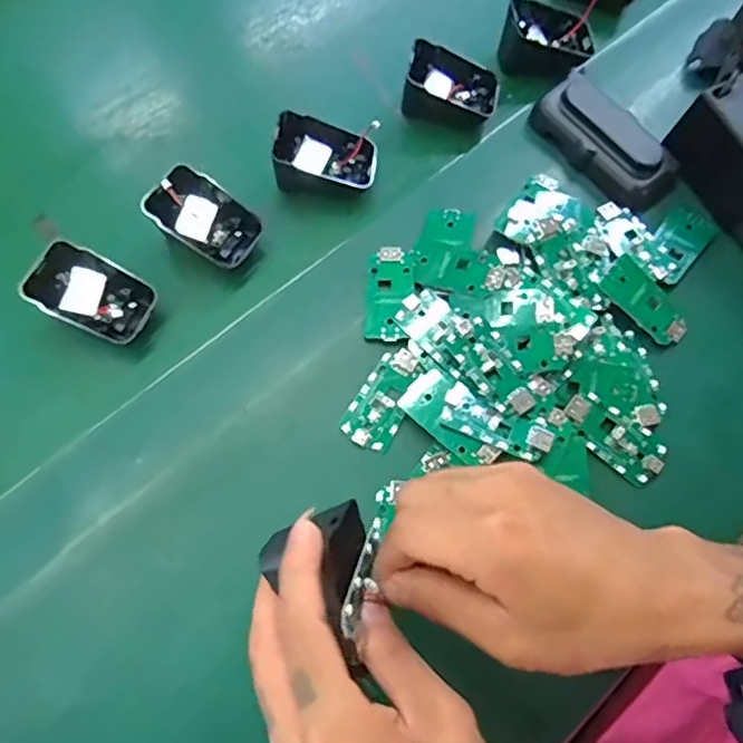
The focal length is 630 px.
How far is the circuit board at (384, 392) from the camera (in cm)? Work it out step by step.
Endpoints: (412, 353), (356, 446)
Real size ≈ 6.5 cm
Size in the image = √((412 − 356)² + (446 − 353)²) = 109 px
Distance = focal length × real size ÷ size in the image = 630 × 6.5 ÷ 109 = 37.6 cm
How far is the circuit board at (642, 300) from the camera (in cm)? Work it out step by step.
Endpoints: (609, 267), (681, 340)
Real size ≈ 6.5 cm
Size in the image = √((681 − 609)² + (340 − 267)²) = 103 px
Distance = focal length × real size ÷ size in the image = 630 × 6.5 ÷ 103 = 39.8 cm
